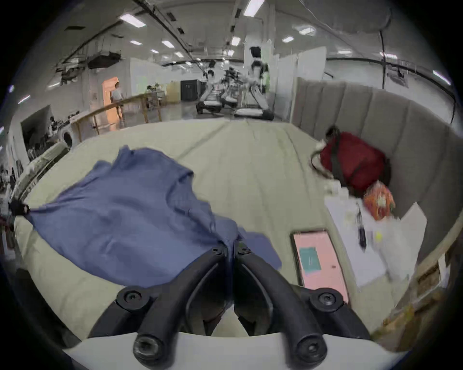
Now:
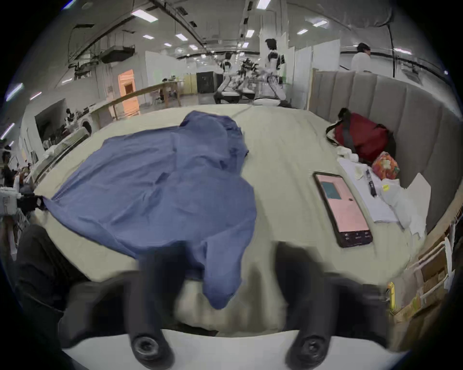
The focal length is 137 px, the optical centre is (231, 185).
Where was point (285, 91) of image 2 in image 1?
[268, 100]
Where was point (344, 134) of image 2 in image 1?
[332, 159]
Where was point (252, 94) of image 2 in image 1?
[235, 102]
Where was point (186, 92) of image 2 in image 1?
[170, 100]
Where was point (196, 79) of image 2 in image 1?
[180, 87]
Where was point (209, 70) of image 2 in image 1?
[193, 78]
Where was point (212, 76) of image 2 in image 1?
[196, 84]
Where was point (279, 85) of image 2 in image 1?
[261, 95]
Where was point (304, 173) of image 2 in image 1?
[280, 235]
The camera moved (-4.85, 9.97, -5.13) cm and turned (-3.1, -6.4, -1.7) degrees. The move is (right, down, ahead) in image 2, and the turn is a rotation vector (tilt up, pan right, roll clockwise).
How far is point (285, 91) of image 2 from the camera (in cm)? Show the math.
In image 1: (268, 100)
Lens distortion: too large to triangulate
Depth by eye: about 334.8 cm
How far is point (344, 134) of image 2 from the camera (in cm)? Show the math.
In image 1: (332, 159)
Lens distortion: too large to triangulate
Depth by eye: about 36.8 cm
